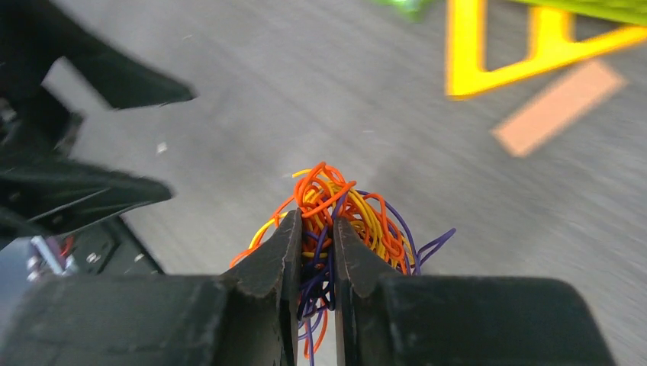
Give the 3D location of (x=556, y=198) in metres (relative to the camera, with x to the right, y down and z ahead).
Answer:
(0.161, 0.010, 0.227)

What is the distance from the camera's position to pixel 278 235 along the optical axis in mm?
112

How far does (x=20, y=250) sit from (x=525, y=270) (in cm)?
62.9

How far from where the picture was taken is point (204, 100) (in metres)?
0.353

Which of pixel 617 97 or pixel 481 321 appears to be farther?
pixel 617 97

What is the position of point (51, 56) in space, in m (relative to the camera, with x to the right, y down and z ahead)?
(-0.191, -0.089, 0.227)

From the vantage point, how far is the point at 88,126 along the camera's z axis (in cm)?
42.7

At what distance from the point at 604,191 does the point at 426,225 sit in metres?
0.118

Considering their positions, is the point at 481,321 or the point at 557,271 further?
the point at 557,271

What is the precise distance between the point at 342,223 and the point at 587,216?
0.635ft

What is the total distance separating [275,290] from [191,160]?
32.5 cm

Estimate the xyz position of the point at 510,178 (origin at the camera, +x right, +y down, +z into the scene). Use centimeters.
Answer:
(13.5, -0.4, 23.9)

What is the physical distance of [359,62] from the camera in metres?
0.287

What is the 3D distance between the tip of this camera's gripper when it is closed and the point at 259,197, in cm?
18.2

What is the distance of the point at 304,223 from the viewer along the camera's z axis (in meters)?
0.137

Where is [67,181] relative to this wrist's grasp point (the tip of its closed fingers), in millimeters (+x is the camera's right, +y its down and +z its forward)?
(-145, -18, 38)

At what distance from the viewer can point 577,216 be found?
222 mm

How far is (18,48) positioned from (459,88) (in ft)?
0.964

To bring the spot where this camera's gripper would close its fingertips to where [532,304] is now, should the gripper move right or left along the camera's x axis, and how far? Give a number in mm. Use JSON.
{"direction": "right", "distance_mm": 24}

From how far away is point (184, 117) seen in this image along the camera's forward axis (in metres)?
0.363

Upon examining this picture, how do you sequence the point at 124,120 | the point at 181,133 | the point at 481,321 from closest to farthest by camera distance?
1. the point at 481,321
2. the point at 181,133
3. the point at 124,120

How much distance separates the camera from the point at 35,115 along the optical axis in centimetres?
22.2

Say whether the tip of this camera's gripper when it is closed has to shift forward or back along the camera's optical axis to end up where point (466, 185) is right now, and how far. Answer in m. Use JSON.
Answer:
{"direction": "forward", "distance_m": 0.101}

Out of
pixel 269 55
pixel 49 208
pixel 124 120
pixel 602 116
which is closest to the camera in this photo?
pixel 49 208

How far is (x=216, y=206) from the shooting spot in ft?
1.119

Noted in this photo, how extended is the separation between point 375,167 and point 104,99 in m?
0.227

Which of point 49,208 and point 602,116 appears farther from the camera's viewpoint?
point 602,116
